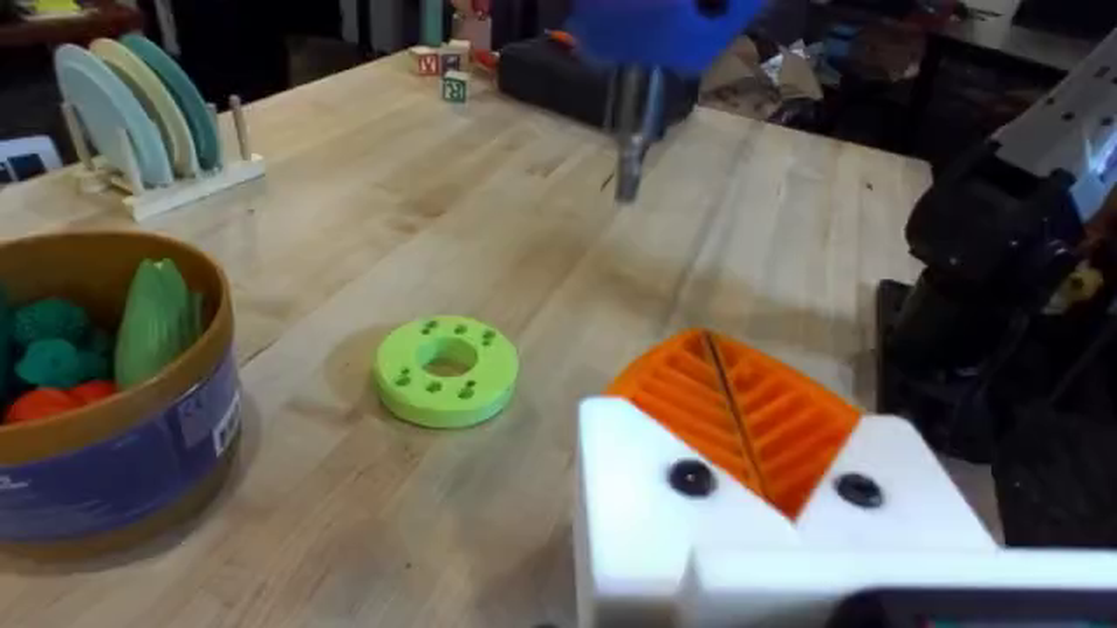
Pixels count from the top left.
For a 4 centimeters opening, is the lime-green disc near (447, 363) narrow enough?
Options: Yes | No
No
